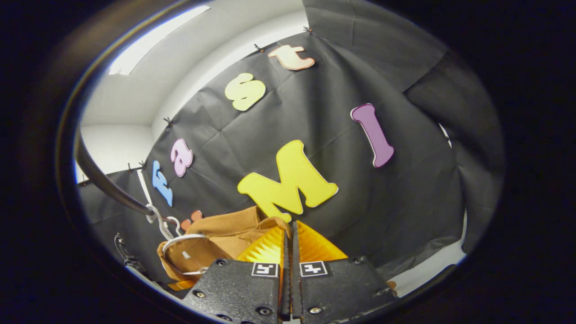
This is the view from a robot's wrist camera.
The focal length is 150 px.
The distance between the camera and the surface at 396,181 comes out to 53 cm.
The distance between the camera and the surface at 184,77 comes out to 74 cm.
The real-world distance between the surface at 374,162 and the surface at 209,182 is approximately 77 cm.
